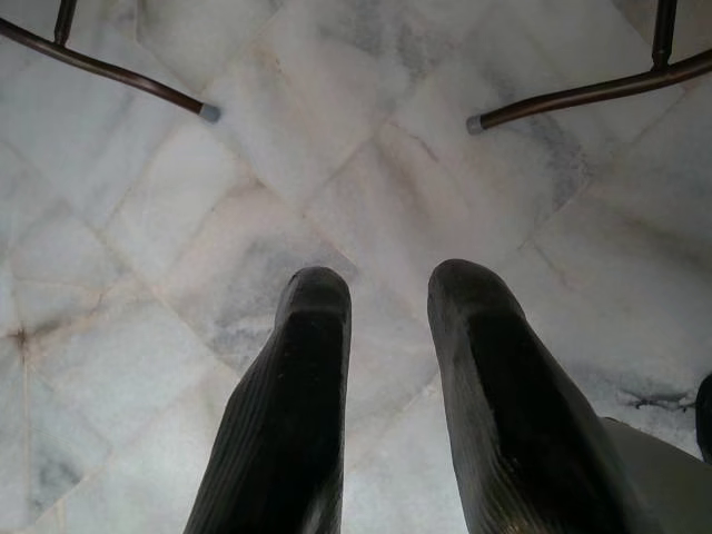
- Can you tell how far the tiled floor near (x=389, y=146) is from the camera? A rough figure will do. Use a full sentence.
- The z-distance from the camera to the tiled floor near (x=389, y=146) is 0.70 meters.
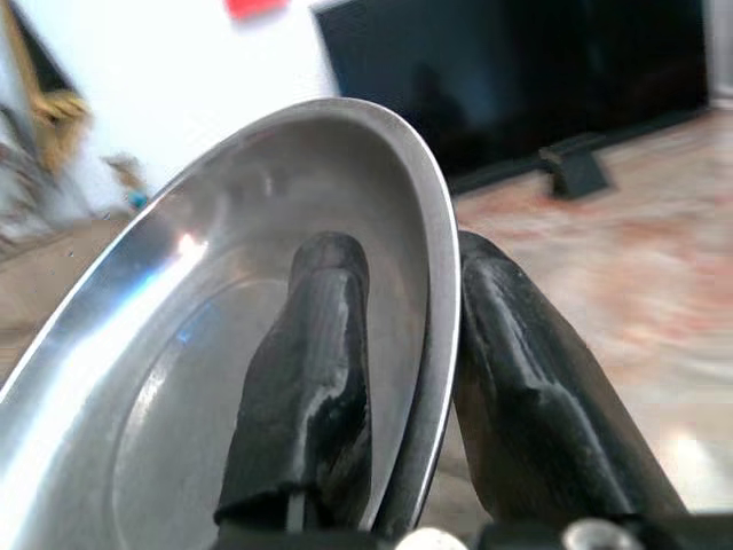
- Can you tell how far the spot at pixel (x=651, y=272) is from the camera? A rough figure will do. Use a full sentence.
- The z-distance from the camera to the spot at pixel (x=651, y=272) is 0.39 meters.
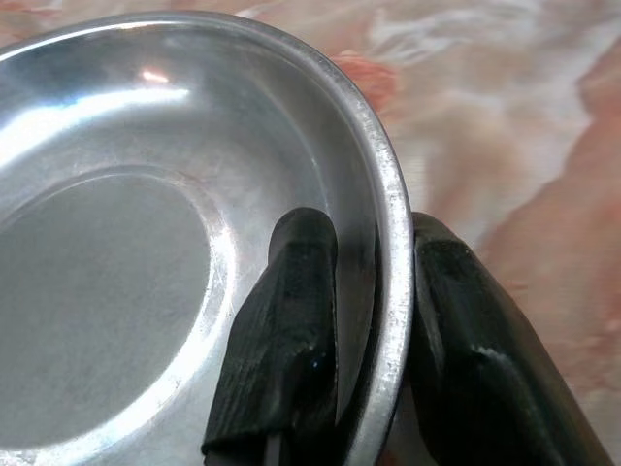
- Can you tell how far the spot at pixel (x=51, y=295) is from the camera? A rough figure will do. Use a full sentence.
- The z-distance from the camera to the spot at pixel (x=51, y=295) is 0.12 meters.
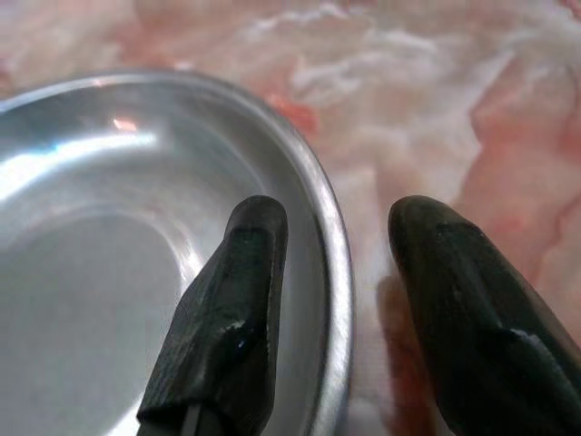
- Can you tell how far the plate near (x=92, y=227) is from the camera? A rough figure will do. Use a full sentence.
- The z-distance from the camera to the plate near (x=92, y=227) is 0.15 meters.
